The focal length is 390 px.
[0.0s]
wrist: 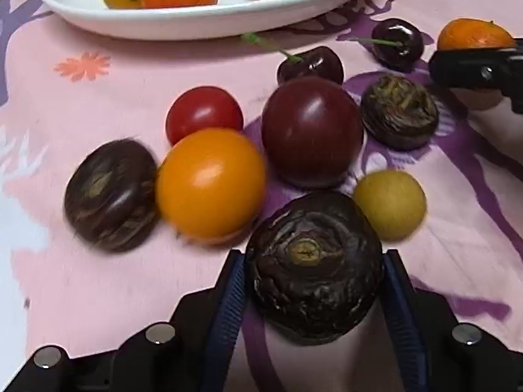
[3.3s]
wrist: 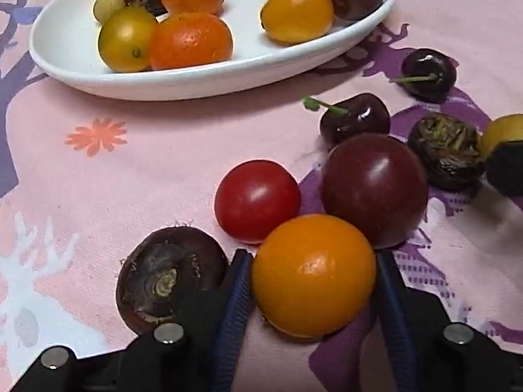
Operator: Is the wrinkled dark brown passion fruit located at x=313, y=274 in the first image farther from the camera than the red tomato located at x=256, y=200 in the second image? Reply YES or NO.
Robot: NO
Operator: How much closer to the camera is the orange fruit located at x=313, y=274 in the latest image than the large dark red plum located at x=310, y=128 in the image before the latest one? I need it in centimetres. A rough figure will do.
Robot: 3
